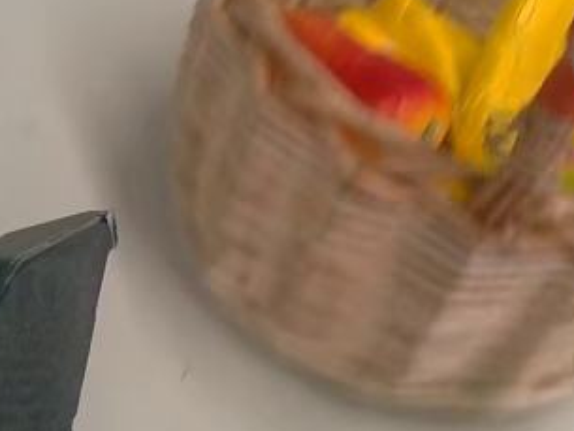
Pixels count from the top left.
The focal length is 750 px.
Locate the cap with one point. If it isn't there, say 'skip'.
skip
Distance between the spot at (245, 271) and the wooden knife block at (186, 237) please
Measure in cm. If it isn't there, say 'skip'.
skip
